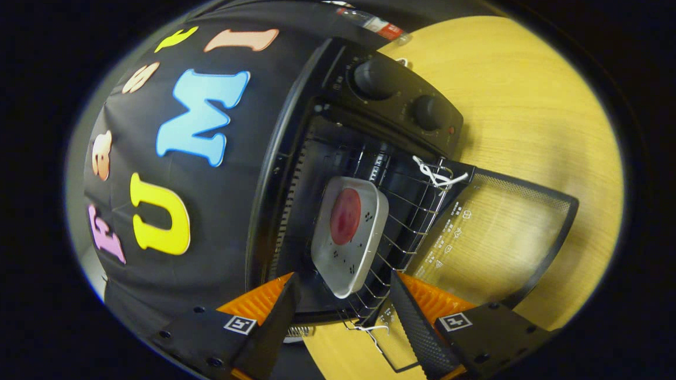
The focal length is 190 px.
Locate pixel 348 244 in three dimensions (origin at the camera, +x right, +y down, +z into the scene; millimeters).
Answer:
(12, 71, 207)

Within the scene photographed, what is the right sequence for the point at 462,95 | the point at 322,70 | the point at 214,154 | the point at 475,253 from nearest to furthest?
1. the point at 322,70
2. the point at 475,253
3. the point at 462,95
4. the point at 214,154

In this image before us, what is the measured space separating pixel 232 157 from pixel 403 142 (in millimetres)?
442

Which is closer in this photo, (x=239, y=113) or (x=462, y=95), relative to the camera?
(x=462, y=95)

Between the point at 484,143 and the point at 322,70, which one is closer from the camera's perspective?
the point at 322,70

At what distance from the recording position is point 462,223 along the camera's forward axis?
15.4cm

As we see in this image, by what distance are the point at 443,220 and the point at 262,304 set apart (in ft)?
0.603

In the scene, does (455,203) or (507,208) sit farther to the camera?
(455,203)

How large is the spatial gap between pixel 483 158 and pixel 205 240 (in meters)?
0.635

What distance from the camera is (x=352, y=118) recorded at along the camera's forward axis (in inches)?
4.86

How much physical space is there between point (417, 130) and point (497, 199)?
0.107 metres

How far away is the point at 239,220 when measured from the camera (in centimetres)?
45.9

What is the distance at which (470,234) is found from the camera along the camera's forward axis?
5.61 inches

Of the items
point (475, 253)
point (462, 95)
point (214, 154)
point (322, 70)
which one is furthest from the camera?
point (214, 154)

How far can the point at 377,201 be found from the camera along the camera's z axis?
0.179m

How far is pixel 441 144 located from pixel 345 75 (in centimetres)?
11.1

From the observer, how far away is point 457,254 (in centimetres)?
14.6

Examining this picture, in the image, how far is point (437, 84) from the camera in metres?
0.233

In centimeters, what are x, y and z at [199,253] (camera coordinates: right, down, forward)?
(-41.9, 21.1, 41.6)

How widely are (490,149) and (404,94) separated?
4.61 inches

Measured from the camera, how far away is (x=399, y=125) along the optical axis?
0.435ft

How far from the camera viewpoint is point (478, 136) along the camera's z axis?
16.2 cm

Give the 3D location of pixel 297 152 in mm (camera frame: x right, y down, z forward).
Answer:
(-26, -28, 117)
